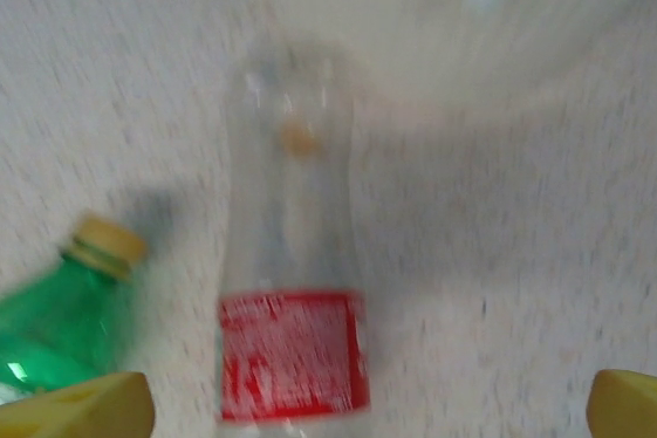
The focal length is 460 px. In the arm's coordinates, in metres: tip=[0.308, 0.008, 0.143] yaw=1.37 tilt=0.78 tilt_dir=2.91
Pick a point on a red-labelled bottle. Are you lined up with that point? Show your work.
Red-labelled bottle: pixel (293, 349)
Going straight down, the gripper lands at: (361, 386)
Offset right in the image ≈ -0.024 m
Offset up in the image ≈ 0.012 m
Image right, in the arm's axes = (cos(yaw), sin(yaw)) = (cos(1.37), sin(1.37)) = (0.199, 0.980)
Image up, in the arm's axes = (-sin(yaw), cos(yaw)) = (-0.980, 0.199)
Move = offset right × image right + offset up × image up = -0.024 × (0.199, 0.980) + 0.012 × (-0.980, 0.199) = (-0.017, -0.021) m
New position = tip + move = (0.308, 0.008) + (-0.017, -0.021) = (0.291, -0.013) m
Distance to move = √((-0.017)² + (-0.021)²) = 0.027 m
Lined up (within 0.02 m)? 0.027 ≥ 0.02, so no
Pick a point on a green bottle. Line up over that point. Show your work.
Green bottle: pixel (45, 332)
Going straight down, the gripper lands at: (361, 386)
Offset right in the image ≈ -0.124 m
Offset up in the image ≈ 0.021 m
Image right, in the arm's axes = (cos(yaw), sin(yaw)) = (cos(1.37), sin(1.37)) = (0.199, 0.980)
Image up, in the arm's axes = (-sin(yaw), cos(yaw)) = (-0.980, 0.199)
Move = offset right × image right + offset up × image up = -0.124 × (0.199, 0.980) + 0.021 × (-0.980, 0.199) = (-0.045, -0.117) m
New position = tip + move = (0.308, 0.008) + (-0.045, -0.117) = (0.263, -0.109) m
Distance to move = √((-0.045)² + (-0.117)²) = 0.125 m
Already lined up (within 0.02 m)? 0.125 ≥ 0.02, so no
